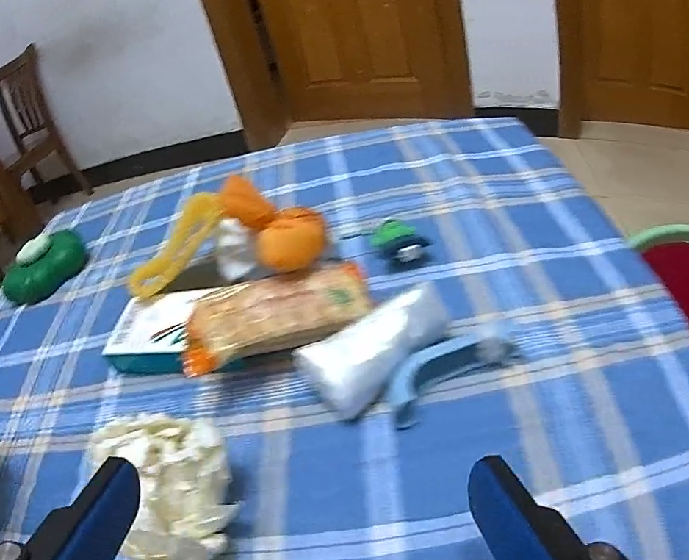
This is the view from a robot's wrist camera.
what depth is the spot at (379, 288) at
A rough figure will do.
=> Somewhere near 26 centimetres.
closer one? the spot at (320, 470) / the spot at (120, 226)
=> The spot at (320, 470) is closer to the camera.
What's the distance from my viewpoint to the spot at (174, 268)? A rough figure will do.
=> The depth is 26 centimetres.
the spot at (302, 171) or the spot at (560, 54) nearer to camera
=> The spot at (302, 171) is closer to the camera.
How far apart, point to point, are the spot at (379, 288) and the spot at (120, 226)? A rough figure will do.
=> Best guess: 29 centimetres.
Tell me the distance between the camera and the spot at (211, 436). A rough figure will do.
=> I'd say 16 centimetres.
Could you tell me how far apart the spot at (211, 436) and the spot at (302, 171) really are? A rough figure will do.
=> Roughly 30 centimetres.
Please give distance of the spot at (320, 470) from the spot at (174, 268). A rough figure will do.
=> Looks like 15 centimetres.
